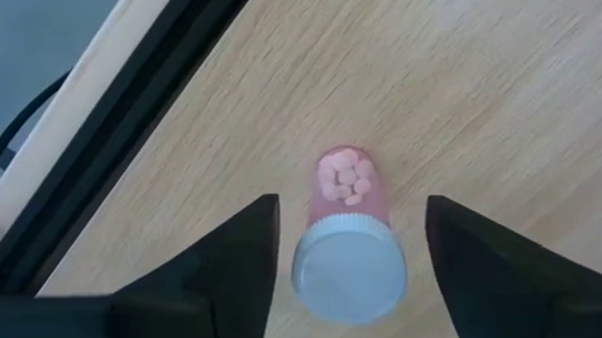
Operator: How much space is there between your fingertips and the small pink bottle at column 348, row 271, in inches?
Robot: 0.8
